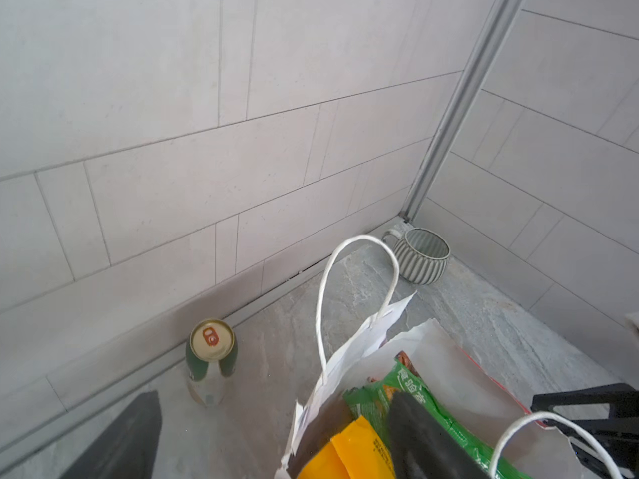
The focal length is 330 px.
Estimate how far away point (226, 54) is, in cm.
32.6
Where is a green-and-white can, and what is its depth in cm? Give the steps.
Location: (210, 347)
Endpoints: (211, 319), (211, 405)
Size in pixels = 405 - 319 = 86 px
Physical size ~ 11.4 cm
Distance = focal length * physical size / size in pixels = 330 * 11.4 / 86 = 43.7 cm
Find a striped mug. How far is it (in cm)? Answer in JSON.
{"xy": [420, 270], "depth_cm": 65.0}
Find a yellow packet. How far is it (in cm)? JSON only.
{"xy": [350, 469], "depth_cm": 27.9}
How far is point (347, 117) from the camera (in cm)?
50.5
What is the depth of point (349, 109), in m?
0.495
